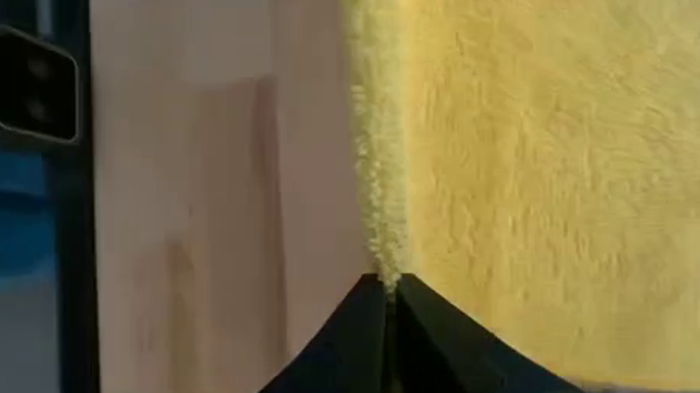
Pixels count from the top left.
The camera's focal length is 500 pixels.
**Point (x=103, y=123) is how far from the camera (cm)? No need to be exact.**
23

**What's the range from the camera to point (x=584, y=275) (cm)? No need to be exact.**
17

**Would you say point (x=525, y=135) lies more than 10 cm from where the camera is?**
Yes.

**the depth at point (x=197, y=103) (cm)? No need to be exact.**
22

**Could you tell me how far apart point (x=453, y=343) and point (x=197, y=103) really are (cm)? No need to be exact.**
18

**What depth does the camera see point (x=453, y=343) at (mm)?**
72

